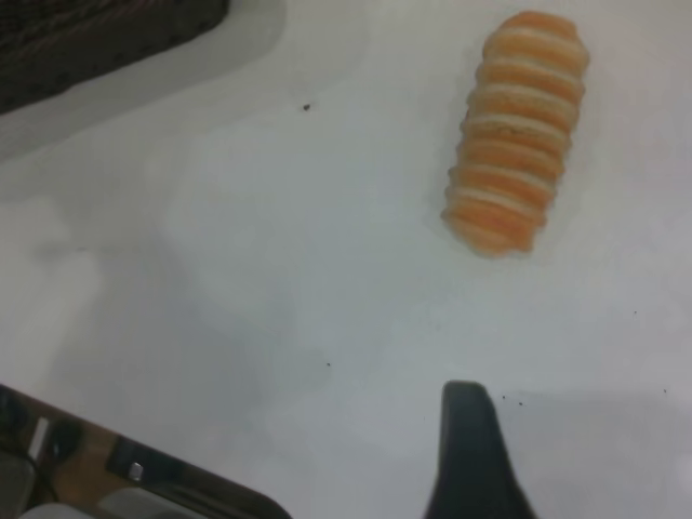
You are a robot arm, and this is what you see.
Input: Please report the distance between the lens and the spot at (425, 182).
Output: 42.3 cm
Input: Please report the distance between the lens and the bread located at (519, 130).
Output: 37.6 cm
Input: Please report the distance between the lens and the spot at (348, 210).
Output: 42.9 cm
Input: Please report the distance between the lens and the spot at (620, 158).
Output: 40.2 cm
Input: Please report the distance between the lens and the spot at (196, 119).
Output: 46.6 cm
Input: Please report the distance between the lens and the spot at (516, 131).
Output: 37.6 cm
